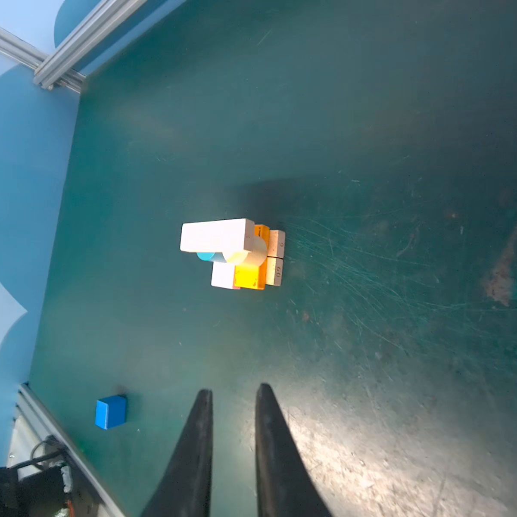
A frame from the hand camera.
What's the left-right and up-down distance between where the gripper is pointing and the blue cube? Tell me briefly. Move 6.2 inches to the left and 11.5 inches down to align with the blue cube.
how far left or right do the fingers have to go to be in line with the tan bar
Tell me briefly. 0.3 inches to the left to line up with the tan bar.
